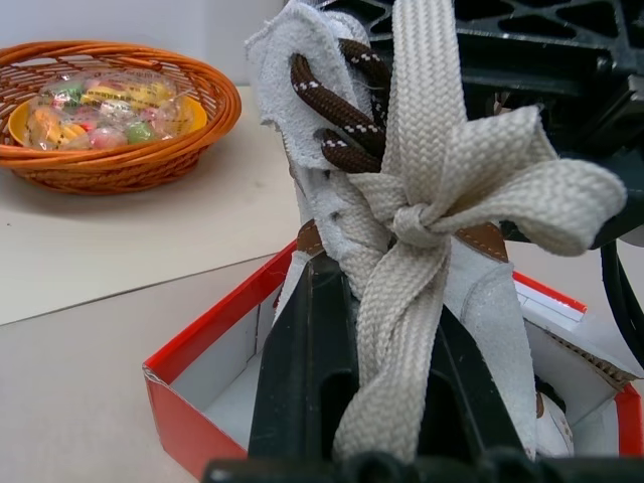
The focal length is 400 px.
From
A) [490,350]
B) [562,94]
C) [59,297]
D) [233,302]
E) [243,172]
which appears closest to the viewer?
[562,94]

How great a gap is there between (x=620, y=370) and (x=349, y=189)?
8.76 inches

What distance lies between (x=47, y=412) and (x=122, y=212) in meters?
0.187

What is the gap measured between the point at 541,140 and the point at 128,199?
1.261 feet

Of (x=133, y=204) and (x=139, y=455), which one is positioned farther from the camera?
(x=133, y=204)

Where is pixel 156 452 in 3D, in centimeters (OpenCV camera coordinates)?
(-8.9, 11.4, 21.1)

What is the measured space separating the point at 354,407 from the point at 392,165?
3.8 cm

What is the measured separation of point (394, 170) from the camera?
2.54 inches

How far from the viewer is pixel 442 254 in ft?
0.205

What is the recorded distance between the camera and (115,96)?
1.328ft

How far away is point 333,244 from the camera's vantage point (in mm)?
77

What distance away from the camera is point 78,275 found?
29.5 centimetres

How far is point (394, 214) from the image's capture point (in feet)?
0.212

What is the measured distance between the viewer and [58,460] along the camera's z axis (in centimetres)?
20.0

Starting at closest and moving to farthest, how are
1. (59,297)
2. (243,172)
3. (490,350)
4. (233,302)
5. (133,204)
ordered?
(490,350)
(233,302)
(59,297)
(133,204)
(243,172)

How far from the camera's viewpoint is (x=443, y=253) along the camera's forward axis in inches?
2.47

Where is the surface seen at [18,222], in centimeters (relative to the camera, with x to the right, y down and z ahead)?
(-25.1, -1.6, 32.3)

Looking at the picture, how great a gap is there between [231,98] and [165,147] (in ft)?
0.400

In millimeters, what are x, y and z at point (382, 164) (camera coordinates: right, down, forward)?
(11, -13, 67)

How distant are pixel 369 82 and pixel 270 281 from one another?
0.172 metres

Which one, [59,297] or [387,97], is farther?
[59,297]

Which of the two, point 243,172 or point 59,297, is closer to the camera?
point 59,297

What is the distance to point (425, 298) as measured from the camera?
0.062 m
